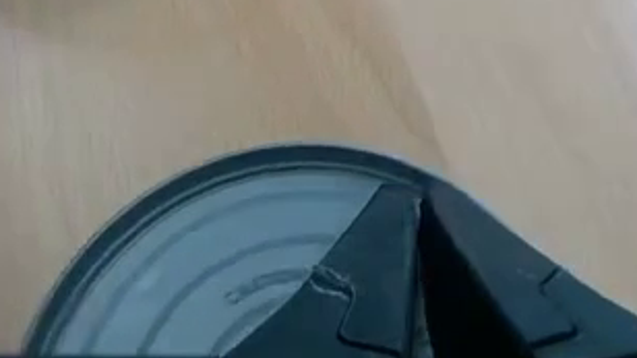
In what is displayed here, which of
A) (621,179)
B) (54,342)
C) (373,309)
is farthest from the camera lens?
(621,179)

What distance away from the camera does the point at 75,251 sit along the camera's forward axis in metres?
0.142

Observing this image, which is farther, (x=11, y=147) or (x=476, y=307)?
(x=11, y=147)

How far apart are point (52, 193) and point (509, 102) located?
4.09 inches

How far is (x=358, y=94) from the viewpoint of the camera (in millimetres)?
157

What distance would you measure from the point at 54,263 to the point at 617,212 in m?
0.119

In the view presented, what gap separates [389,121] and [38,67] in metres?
0.083

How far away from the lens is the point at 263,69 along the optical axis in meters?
0.160

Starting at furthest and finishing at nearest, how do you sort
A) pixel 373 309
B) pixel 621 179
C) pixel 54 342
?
pixel 621 179
pixel 54 342
pixel 373 309

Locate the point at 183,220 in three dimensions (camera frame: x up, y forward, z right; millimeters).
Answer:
(-8, 135, -26)

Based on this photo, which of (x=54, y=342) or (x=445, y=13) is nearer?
(x=54, y=342)

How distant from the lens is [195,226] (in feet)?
0.442

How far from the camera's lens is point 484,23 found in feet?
0.544

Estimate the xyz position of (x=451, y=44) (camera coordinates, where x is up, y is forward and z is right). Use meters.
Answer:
(0.033, 0.163, 0.033)

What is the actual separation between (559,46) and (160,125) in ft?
0.324

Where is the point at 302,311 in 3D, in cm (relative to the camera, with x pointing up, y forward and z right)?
(-1.3, 6.8, -0.1)

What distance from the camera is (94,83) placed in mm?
157

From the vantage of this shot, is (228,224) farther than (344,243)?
Yes

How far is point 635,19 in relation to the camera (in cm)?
16.7

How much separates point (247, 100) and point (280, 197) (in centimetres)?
3.1

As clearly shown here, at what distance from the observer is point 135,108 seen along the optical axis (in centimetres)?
15.5

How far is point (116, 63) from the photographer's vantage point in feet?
0.524
